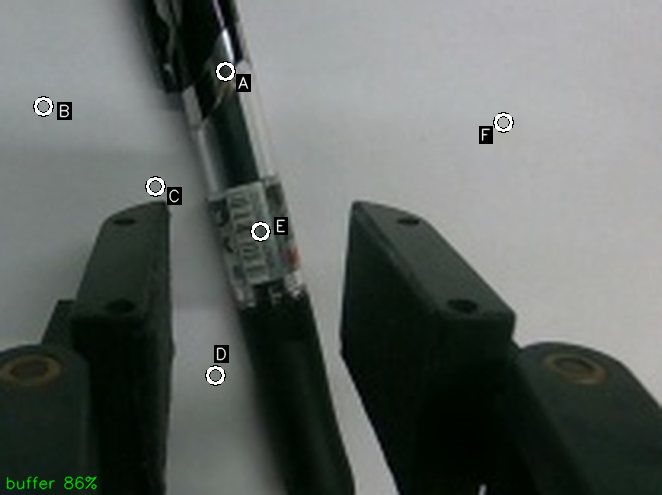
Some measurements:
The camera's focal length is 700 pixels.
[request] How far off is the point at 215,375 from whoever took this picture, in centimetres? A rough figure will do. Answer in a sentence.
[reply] The point at 215,375 sits about 12 cm away.
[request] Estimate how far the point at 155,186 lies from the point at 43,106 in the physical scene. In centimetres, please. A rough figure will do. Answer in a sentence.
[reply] I'd say 2 cm.
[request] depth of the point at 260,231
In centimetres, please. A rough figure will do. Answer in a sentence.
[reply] I'd estimate 11 cm.
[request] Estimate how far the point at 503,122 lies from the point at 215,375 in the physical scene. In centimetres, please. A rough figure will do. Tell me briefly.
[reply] 7 cm or so.
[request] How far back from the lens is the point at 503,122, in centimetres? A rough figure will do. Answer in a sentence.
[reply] The point at 503,122 sits about 14 cm away.
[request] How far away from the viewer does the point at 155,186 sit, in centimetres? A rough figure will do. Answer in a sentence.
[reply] It's 11 cm away.
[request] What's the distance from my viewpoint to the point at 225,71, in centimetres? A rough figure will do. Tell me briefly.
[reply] About 11 cm from the camera.
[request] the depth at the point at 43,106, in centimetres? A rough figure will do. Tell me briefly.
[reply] About 10 cm.
